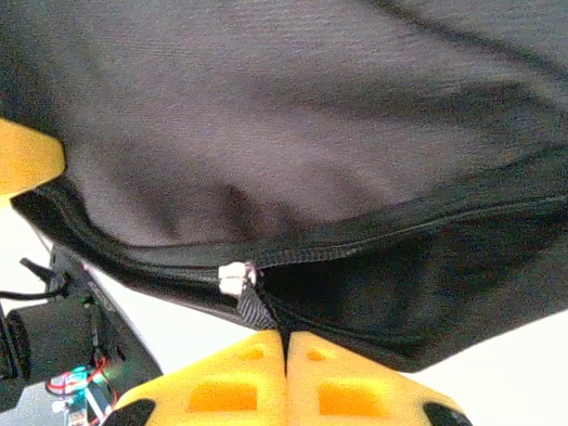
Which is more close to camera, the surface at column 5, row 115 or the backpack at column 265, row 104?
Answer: The backpack at column 265, row 104
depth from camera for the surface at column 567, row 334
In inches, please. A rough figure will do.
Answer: 6 inches
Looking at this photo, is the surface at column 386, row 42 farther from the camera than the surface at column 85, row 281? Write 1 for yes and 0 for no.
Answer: 0
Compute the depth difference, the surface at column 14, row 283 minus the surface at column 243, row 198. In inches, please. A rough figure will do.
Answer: 16 inches
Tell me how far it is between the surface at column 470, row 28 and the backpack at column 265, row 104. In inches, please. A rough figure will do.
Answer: 2 inches
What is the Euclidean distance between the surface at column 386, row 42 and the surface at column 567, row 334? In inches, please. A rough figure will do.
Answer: 5 inches
